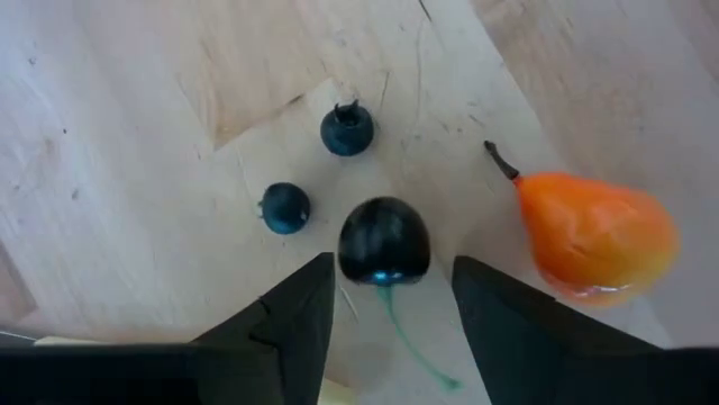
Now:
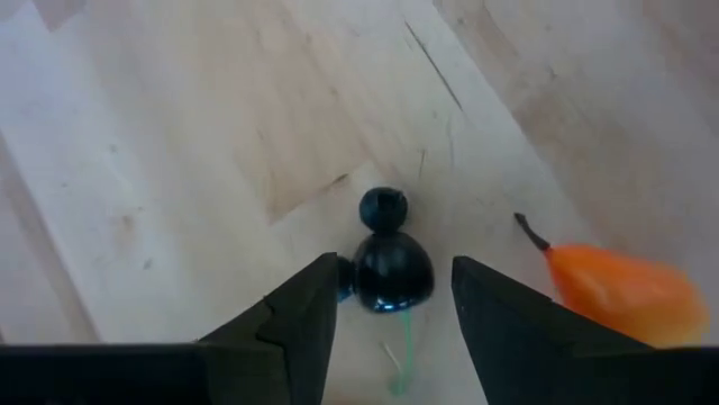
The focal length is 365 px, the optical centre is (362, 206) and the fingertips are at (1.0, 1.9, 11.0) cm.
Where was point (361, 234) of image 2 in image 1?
[318, 162]
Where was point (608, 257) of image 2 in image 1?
[582, 183]
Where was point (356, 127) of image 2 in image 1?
[316, 43]
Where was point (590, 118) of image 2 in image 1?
[570, 35]
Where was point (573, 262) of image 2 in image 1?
[543, 192]
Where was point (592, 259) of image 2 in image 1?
[563, 188]
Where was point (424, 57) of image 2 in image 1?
out of view
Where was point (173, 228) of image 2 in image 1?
[104, 154]
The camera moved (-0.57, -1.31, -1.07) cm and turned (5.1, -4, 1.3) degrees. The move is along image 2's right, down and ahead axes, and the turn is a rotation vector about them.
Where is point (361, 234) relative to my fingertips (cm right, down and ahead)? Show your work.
In image 1: (318, 162)
Lens distortion: small
Corrected for the turn = (318, 162) rotated by (-5.1, 4, -1.3) degrees = (343, 196)
Parallax in y = 196 - 234 = -38 px
Pixels from centre = 196 - 206 = -10 px
Depth = (focal length * move down - pixels from centre * move ahead) / parallax = (365 * (-1.31) - (-10) * (-1.07)) / (-38) = (-478.15 - 10.7) / (-38) = -488.85 / (-38) = 12.9 cm
Right of the camera = (x - centre x) * depth / focal length = (361 - 362) * 12.9 / 365 = 0.0 cm
Down from the camera = (y - centre y) * depth / focal length = (234 - 206) * 12.9 / 365 = 1.0 cm
From the fingertips = (right, down, depth) - fingertips = (0.0, 1.0, 12.9) - (1.0, 1.9, 11.0) = (-1.0, -0.9, 1.9) cm
Between the fingers? no
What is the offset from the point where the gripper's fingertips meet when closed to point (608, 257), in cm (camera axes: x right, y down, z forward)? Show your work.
In image 1: (582, 183)
Lens distortion: small
Corrected for the turn = (582, 183) rotated by (-5.1, 4, -1.3) degrees = (618, 210)
Parallax in y = 210 - 257 = -47 px
Pixels from centre = 210 - 206 = 4 px
Depth = (focal length * move down - pixels from centre * move ahead) / parallax = (365 * (-1.31) - 4 * (-1.07)) / (-47) = (-478.15 - (-4.28)) / (-47) = -473.87 / (-47) = 10.1 cm
Right of the camera = (x - centre x) * depth / focal length = (608 - 362) * 10.1 / 365 = 6.8 cm
Down from the camera = (y - centre y) * depth / focal length = (257 - 206) * 10.1 / 365 = 1.4 cm
From the fingertips = (right, down, depth) - fingertips = (6.8, 1.4, 10.1) - (1.0, 1.9, 11.0) = (5.8, -0.5, -0.9) cm
Between the fingers? no
